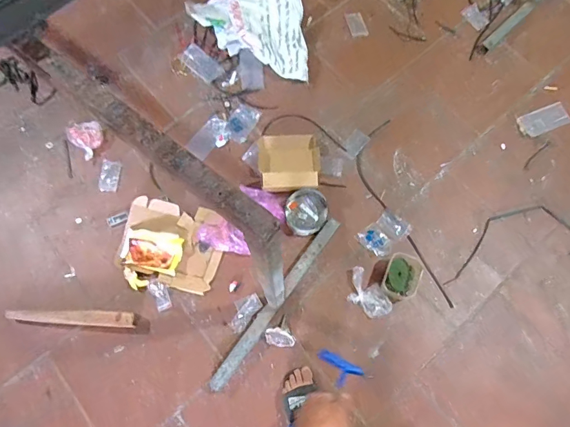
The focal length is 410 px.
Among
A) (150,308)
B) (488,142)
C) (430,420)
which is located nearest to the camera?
(430,420)

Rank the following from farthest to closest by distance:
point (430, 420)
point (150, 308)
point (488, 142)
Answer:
1. point (488, 142)
2. point (150, 308)
3. point (430, 420)

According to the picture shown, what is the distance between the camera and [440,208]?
140.4cm

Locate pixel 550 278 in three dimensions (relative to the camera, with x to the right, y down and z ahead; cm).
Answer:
(88.0, 21.4, 131.7)

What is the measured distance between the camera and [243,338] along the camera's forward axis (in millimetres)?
1271

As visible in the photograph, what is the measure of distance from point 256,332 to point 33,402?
681 millimetres

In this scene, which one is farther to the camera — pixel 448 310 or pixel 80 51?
pixel 80 51

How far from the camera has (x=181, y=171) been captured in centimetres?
54.9

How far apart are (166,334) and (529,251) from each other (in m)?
1.219

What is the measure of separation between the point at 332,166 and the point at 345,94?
31.3cm

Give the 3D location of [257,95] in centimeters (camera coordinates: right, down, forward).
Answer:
(-10.5, -45.4, 156.4)

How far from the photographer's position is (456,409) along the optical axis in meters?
1.196

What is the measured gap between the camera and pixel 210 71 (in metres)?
1.590

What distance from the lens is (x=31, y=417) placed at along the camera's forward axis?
1216mm

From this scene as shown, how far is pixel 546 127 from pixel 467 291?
69.6cm

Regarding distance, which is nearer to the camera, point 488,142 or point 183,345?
point 183,345

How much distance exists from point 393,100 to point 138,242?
1059mm

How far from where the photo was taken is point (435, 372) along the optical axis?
123.3cm

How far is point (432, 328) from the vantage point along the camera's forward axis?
1.275 meters

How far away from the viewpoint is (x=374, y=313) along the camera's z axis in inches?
50.27

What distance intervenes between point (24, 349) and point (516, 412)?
1.514 m

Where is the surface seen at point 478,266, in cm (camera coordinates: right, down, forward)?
(64.0, 17.6, 132.8)
